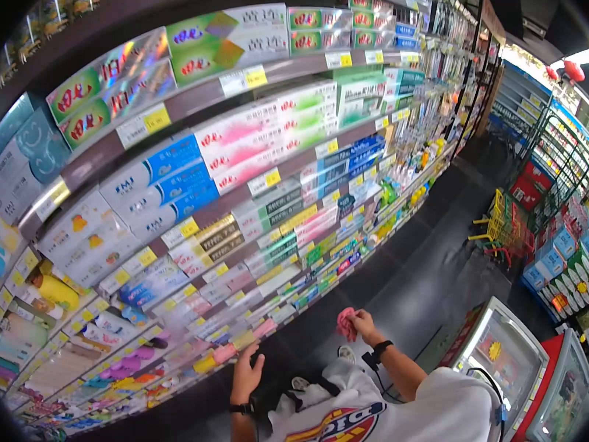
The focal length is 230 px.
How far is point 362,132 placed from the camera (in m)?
0.679

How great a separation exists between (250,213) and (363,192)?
2.051ft

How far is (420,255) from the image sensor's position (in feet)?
6.664

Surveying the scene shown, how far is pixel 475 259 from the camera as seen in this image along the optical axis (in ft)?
5.786

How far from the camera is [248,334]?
1265 millimetres

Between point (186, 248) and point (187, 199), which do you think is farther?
point (186, 248)

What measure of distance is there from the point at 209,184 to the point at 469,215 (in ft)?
8.920

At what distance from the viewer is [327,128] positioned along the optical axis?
569 mm

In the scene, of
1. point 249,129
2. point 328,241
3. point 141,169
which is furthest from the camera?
point 328,241

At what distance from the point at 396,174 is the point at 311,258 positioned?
870mm

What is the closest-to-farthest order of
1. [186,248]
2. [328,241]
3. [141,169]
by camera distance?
[141,169] → [186,248] → [328,241]

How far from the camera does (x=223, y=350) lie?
1.208m

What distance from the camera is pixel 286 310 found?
1.406 metres

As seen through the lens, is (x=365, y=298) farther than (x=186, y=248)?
Yes

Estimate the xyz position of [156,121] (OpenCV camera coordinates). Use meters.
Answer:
(-0.208, -0.150, 0.269)

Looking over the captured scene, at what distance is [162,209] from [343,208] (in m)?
0.784

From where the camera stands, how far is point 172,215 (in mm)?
416

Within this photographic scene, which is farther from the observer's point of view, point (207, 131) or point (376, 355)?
point (376, 355)

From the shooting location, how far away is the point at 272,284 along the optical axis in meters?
1.026

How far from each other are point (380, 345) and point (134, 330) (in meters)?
0.813

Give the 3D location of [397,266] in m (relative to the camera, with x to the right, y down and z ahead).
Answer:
(0.973, 0.427, 1.957)

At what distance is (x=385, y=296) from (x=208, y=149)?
191.1 centimetres

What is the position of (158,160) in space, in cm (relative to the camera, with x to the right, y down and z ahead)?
(-23.7, -10.6, 33.2)
